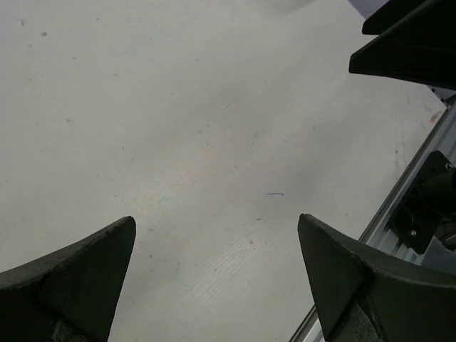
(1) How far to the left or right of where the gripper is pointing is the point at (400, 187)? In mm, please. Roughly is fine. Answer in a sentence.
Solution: The left/right displacement of the point at (400, 187) relative to the tool tip is 287 mm right.
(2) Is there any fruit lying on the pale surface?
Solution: No, there is no fruit on it.
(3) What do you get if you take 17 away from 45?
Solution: Taking 17 away from 45 leaves 28.
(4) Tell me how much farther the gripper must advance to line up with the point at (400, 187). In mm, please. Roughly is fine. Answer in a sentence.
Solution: Along the gripper's pointing direction, the point at (400, 187) lies ahead of the fingertips by 205 mm.
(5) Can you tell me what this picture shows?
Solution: It shows a mostly bare, pale surface with small specks on it, with dark gripper fingers at the bottom and a metallic edge and dark objects on the right.
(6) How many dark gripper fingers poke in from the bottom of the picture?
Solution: Two dark fingers come in from the bottom.
